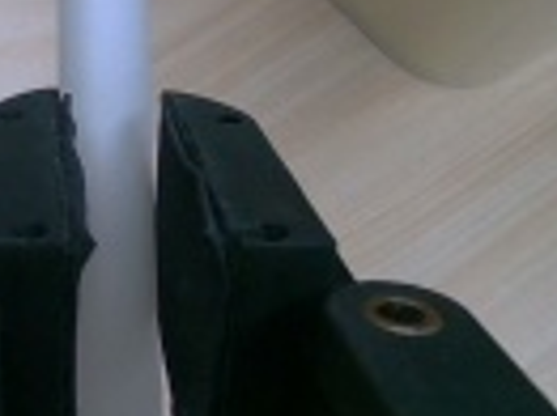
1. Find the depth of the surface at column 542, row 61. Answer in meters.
Somewhere near 0.295 m.
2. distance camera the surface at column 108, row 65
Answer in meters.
Approximately 0.110 m.
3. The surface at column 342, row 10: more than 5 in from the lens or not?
yes
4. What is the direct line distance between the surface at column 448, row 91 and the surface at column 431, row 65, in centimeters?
Looks like 1.2 cm.
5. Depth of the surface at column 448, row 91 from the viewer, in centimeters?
It's roughly 28.0 cm from the lens.
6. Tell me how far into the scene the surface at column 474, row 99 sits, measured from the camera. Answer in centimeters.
Roughly 28.1 cm.
